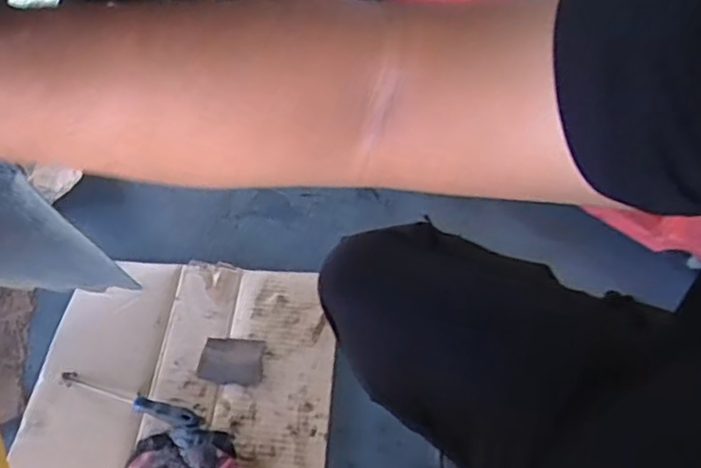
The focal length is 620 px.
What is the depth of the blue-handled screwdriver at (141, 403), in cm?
91.2
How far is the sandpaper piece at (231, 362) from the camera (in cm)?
95.4
